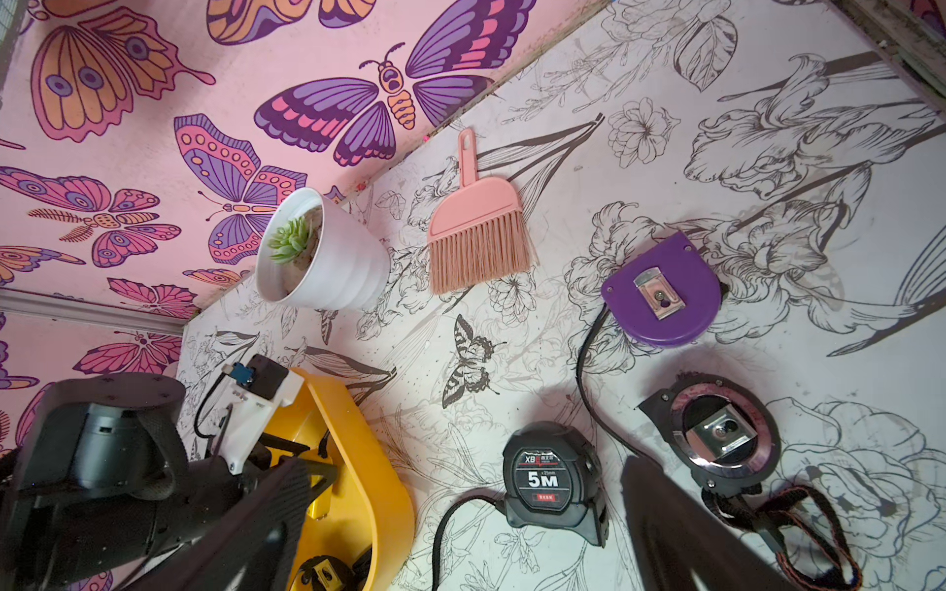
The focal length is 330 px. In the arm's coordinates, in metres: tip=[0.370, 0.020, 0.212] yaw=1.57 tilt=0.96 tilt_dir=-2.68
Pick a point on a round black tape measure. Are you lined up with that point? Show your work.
Round black tape measure: at (550, 458)
Where the gripper would land if lowered vertically: (609, 445)
Gap right in the picture ≈ -0.032 m
Gap up in the picture ≈ -0.008 m
Picture right, in the arm's axes = (cos(yaw), sin(yaw)) = (cos(1.57), sin(1.57)) = (0.001, 1.000)
Picture up, in the arm's axes = (-sin(yaw), cos(yaw)) = (-1.000, 0.001)
Move = gap right · picture right + gap up · picture up = -0.032 · (0.001, 1.000) + (-0.008) · (-1.000, 0.001) = (0.008, -0.032) m
Goal = tip + move = (0.370, 0.020) + (0.008, -0.032) = (0.378, -0.012) m
Distance to move = √(0.008² + (-0.032)²) = 0.033 m
Lined up (within 0.02 m)? 0.033 ≥ 0.02, so no
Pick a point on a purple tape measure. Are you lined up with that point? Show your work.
Purple tape measure: at (661, 296)
Where the gripper would land if lowered vertically: (609, 445)
Gap right in the picture ≈ 0.054 m
Gap up in the picture ≈ 0.091 m
Picture right, in the arm's axes = (cos(yaw), sin(yaw)) = (cos(1.57), sin(1.57)) = (0.001, 1.000)
Picture up, in the arm's axes = (-sin(yaw), cos(yaw)) = (-1.000, 0.001)
Move = gap right · picture right + gap up · picture up = 0.054 · (0.001, 1.000) + 0.091 · (-1.000, 0.001) = (-0.091, 0.054) m
Goal = tip + move = (0.370, 0.020) + (-0.091, 0.054) = (0.279, 0.074) m
Distance to move = √((-0.091)² + 0.054²) = 0.106 m
Lined up (within 0.02 m)? 0.106 ≥ 0.02, so no
